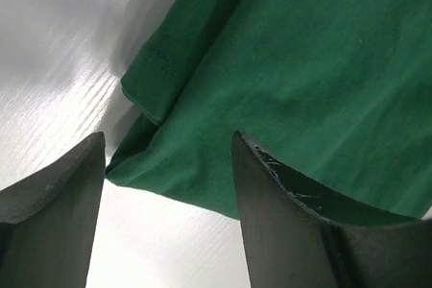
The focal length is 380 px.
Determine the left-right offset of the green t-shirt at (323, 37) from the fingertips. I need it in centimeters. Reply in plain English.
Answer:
Measured sideways from the fingers, the position of the green t-shirt at (323, 37) is 8.5 cm right.
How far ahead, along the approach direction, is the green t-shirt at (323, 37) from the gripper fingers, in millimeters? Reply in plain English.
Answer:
The forward offset of the green t-shirt at (323, 37) from the gripper's fingertips along the gripper's pointing direction is 71 mm.
